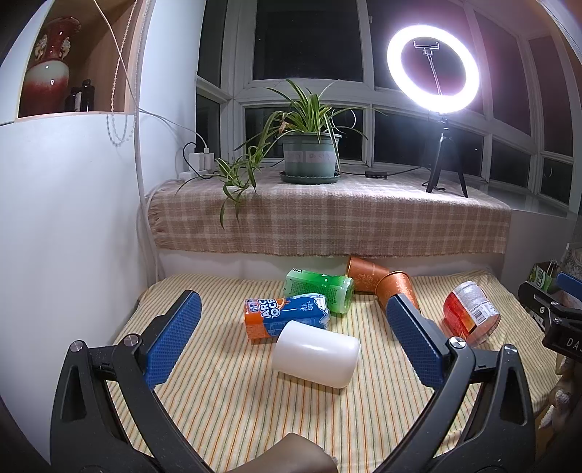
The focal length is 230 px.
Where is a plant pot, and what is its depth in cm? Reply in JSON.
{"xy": [310, 156], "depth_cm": 48.4}
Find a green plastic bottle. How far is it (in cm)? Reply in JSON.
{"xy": [300, 281], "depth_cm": 38.6}
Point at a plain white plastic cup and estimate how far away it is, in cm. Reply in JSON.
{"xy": [312, 353], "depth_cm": 22.6}
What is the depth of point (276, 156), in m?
1.122
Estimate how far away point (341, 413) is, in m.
0.197
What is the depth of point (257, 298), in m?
0.421
